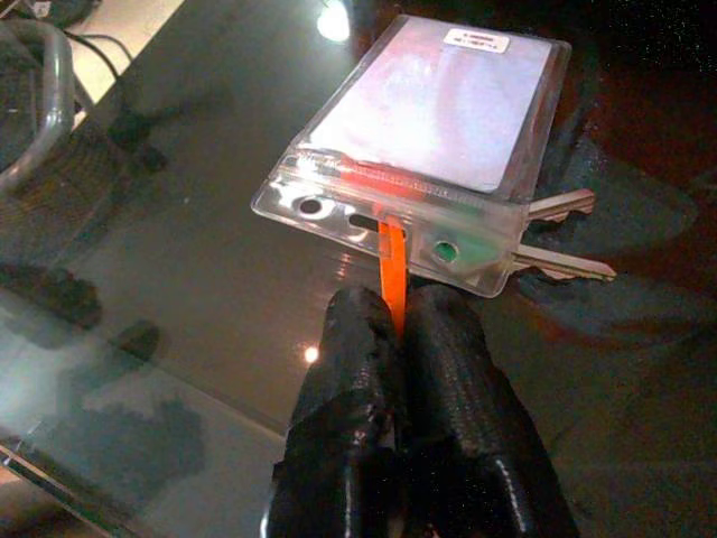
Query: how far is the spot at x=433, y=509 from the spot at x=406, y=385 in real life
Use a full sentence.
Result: From the spot at x=406, y=385 to the spot at x=433, y=509 it is 17 mm.
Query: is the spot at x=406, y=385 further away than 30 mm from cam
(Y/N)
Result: Y.
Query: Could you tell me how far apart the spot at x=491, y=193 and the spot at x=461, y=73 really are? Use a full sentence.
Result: The distance of the spot at x=491, y=193 from the spot at x=461, y=73 is about 49 mm.
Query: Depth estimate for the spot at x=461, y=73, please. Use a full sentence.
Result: The estimated depth of the spot at x=461, y=73 from the camera is 143 mm.
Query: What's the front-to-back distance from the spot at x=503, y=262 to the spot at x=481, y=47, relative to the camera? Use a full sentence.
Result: Seen from the camera, the spot at x=481, y=47 lies further off than the spot at x=503, y=262 by about 34 mm.
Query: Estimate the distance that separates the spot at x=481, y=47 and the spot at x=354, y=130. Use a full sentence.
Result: The vector from the spot at x=481, y=47 to the spot at x=354, y=130 has a length of 56 mm.
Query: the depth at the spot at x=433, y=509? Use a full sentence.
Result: The range from the camera to the spot at x=433, y=509 is 61 mm.
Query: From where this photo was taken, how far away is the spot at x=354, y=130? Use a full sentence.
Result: From where the picture was taken, the spot at x=354, y=130 is about 131 mm away.
